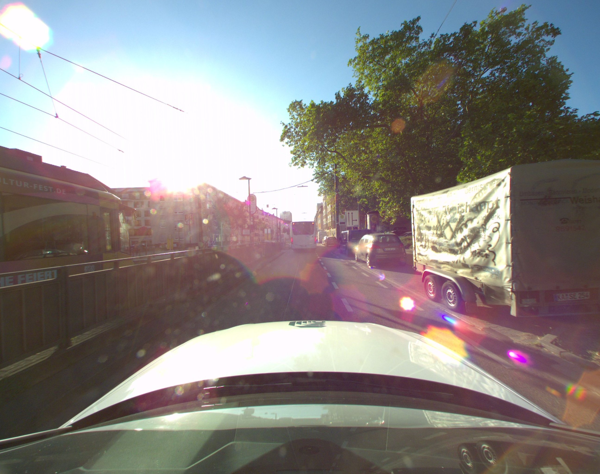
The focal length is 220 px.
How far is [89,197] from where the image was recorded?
5849mm

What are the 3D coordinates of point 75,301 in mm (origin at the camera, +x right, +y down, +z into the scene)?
(-2817, 800, 2768)

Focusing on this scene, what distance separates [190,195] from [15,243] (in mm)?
47440

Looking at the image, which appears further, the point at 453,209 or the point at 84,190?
the point at 84,190

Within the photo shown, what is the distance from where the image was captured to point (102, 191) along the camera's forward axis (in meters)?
6.53

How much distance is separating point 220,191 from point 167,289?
60.6m

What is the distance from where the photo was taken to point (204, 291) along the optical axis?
230 inches

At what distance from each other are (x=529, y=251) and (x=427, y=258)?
2.23 m

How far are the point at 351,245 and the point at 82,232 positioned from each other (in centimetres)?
1381

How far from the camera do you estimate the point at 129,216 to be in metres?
7.03

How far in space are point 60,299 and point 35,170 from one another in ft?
13.7

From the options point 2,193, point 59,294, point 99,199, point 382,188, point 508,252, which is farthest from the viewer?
point 382,188

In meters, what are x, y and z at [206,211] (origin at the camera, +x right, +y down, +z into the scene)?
(-23.07, -5.69, 53.03)

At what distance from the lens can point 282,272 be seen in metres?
10.0

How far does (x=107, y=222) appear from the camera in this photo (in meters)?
6.88

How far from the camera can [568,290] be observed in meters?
3.35

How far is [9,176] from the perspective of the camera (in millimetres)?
4199

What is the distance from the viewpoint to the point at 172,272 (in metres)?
4.79

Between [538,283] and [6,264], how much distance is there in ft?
29.2

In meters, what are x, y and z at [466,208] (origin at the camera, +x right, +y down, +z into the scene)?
(2.93, -0.48, 4.05)

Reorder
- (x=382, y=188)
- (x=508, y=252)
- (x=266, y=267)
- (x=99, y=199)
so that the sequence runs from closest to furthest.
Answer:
(x=508, y=252) → (x=99, y=199) → (x=266, y=267) → (x=382, y=188)

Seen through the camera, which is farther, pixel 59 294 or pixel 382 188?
pixel 382 188

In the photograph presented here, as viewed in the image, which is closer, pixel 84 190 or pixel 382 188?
pixel 84 190
